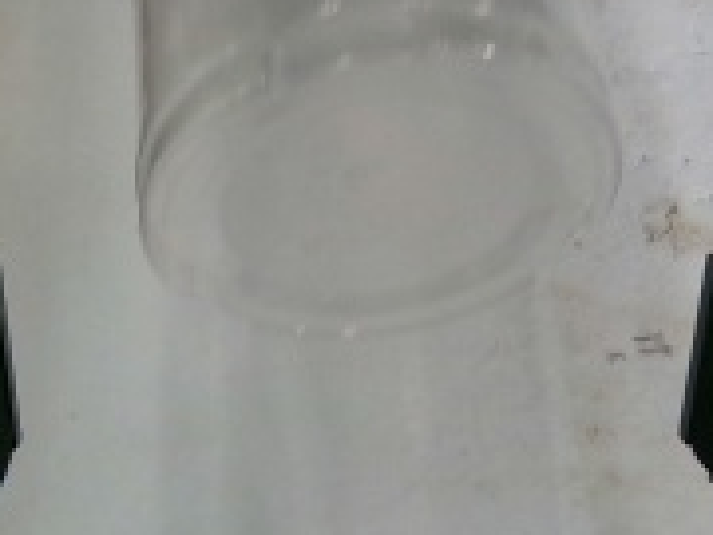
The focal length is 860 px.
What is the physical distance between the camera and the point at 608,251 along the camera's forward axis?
22.0 cm

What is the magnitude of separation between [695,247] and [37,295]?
0.530 ft

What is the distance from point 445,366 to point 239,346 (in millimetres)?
49

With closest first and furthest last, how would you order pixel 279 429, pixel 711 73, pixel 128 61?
pixel 279 429
pixel 128 61
pixel 711 73

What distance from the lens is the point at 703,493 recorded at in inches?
8.13

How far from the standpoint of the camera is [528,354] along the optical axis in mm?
210

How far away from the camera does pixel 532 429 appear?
205mm

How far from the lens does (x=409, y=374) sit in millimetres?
205

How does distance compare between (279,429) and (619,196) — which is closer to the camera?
(279,429)

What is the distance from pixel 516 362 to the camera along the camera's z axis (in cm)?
20.9

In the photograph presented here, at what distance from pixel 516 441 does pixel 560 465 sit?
0.011 metres

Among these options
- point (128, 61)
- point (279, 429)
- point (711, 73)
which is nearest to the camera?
point (279, 429)

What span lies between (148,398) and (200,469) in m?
0.020

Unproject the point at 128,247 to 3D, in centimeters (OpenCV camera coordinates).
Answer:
(-5.5, -0.5, 20.4)

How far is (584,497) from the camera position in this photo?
0.665ft

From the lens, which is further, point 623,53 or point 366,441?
point 623,53

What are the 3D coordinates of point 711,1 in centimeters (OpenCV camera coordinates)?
(9.5, -7.2, 24.5)

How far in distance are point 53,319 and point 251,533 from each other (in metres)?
0.068

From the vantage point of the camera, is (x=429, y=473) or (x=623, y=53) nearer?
(x=429, y=473)

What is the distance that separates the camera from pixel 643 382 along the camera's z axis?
0.696 feet

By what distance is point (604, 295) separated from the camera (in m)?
0.217

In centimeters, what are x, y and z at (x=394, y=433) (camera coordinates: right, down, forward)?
(0.8, 3.8, 20.1)

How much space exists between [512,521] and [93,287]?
0.363 feet
